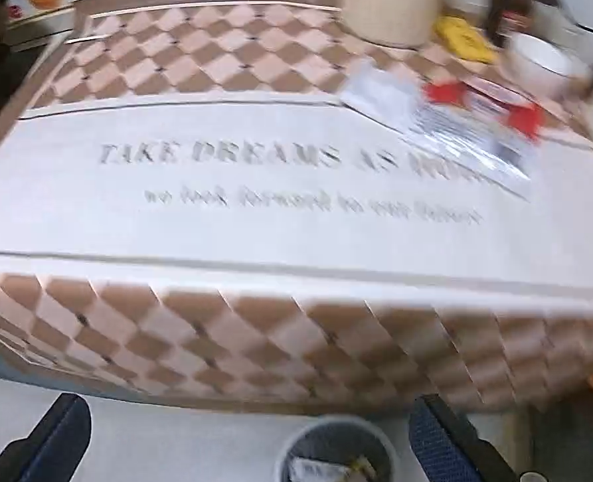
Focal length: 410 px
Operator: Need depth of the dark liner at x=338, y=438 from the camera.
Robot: The dark liner at x=338, y=438 sits 82.7 cm from the camera.
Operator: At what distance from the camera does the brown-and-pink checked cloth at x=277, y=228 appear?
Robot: From where the picture was taken, the brown-and-pink checked cloth at x=277, y=228 is about 39.8 cm away.
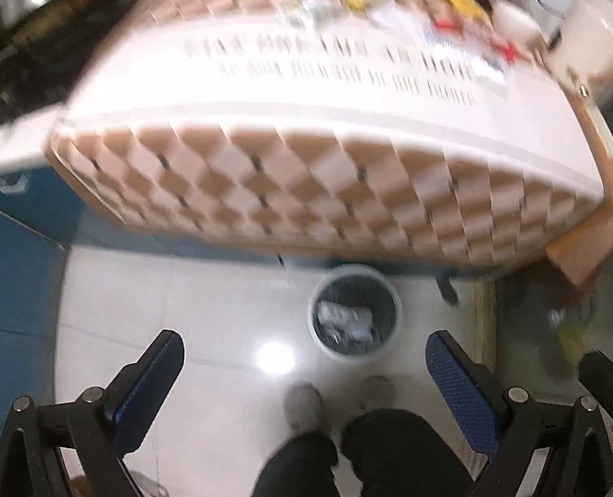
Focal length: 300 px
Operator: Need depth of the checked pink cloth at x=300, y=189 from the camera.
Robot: The checked pink cloth at x=300, y=189 sits 39.3 cm from the camera.
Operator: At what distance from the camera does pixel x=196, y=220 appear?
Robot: From where the picture was taken, pixel x=196, y=220 is about 47.8 cm away.
